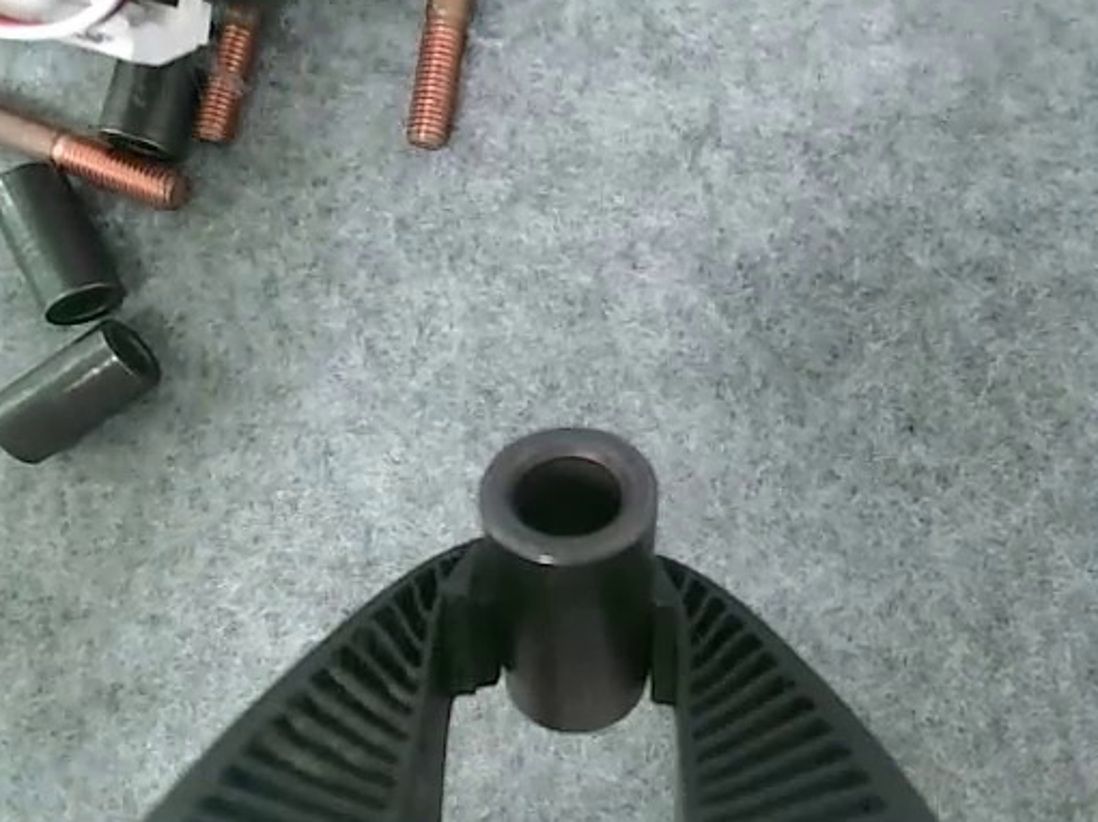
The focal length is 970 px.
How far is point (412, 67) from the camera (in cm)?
23.4
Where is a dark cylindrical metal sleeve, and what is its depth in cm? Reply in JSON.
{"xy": [100, 373], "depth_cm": 21.7}
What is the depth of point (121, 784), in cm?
22.3
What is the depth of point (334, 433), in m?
0.227
